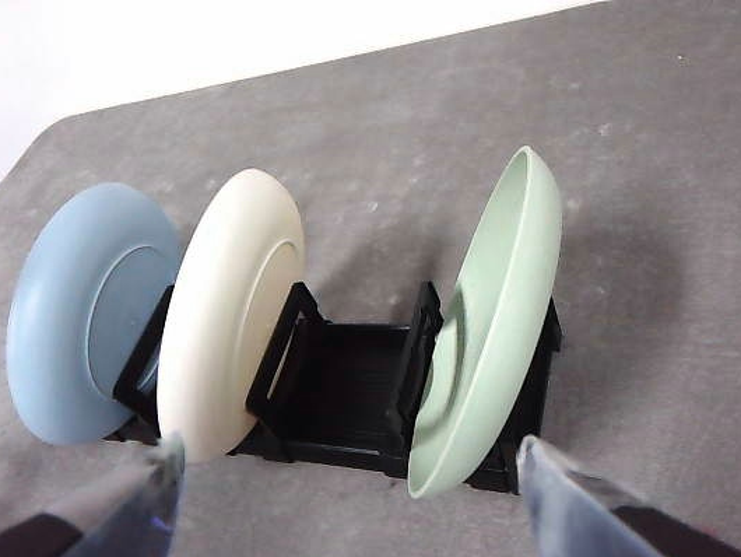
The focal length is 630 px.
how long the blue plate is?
about 0.190 m
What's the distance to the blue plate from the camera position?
about 0.418 m
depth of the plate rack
about 0.472 m
